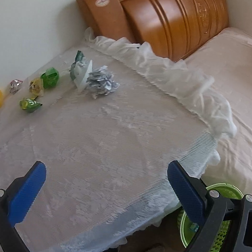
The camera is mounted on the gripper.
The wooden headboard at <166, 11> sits 52.7 cm from the camera.
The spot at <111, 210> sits 19.3 cm from the camera.
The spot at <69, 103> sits 32.8 cm from the camera.
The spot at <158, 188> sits 20.6 cm from the camera.
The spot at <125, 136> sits 25.5 cm from the camera.
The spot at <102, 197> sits 20.5 cm from the camera.
